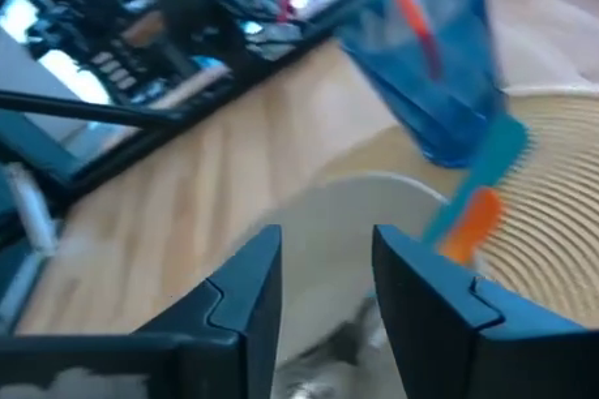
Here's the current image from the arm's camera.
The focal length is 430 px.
Is the teal utensil located at (499, 153) less than 0.2m away from the gripper tips or not?
Yes.
Sideways move to line up with the orange-handled utensil located at (475, 223), please. In metres, please.
0.066m to the right.
What's the distance between the gripper's fingertips and the blue cup in metres?
Approx. 0.178m.
With 0.03m more along my pointing direction, would I still be short of the orange-handled utensil located at (475, 223)?
Yes.
